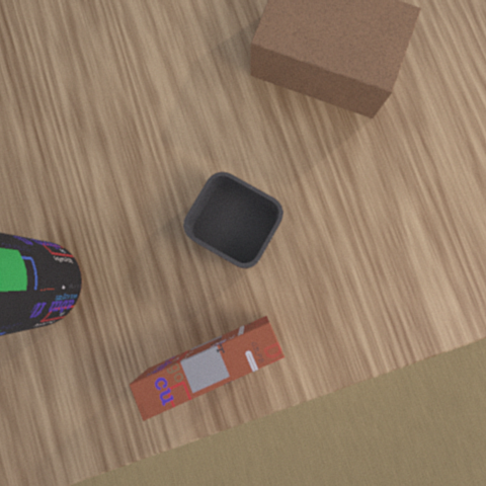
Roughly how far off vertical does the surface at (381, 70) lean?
90°
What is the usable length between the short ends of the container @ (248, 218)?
0.063 meters
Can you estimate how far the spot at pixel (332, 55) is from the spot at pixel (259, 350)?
0.238 meters
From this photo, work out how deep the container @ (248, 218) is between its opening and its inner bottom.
0.027 meters
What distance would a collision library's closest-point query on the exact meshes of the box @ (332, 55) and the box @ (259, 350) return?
0.202 meters
